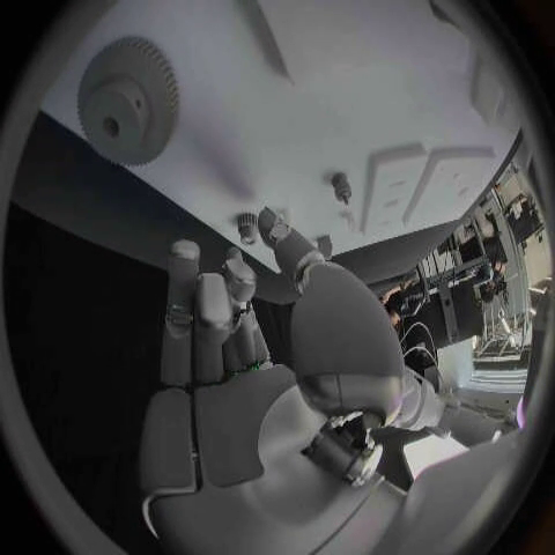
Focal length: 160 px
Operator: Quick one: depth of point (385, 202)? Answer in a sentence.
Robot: The camera depth at point (385, 202) is 132 millimeters.
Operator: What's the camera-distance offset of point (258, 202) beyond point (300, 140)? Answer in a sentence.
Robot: Relative to point (300, 140), point (258, 202) is further back by 49 millimeters.
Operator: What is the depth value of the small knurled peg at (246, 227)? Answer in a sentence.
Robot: From the viewpoint of this photo, the small knurled peg at (246, 227) is 143 millimeters away.
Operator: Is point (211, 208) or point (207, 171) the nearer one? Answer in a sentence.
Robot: Between point (207, 171) and point (211, 208), the nearer to the camera turns out to be point (207, 171).
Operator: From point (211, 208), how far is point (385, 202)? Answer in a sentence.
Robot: As the crow flies, point (211, 208) to point (385, 202) is 176 millimeters.
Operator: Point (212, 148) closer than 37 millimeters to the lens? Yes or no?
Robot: No
